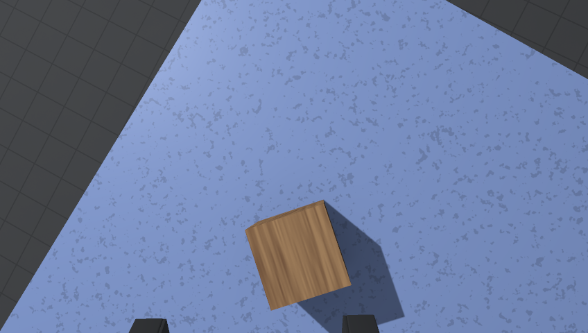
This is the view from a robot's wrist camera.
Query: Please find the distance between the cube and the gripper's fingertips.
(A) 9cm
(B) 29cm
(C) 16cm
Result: A
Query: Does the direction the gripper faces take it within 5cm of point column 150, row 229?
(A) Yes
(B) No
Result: B
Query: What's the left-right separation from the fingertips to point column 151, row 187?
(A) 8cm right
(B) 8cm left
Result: B
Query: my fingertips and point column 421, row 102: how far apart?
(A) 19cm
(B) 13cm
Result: A
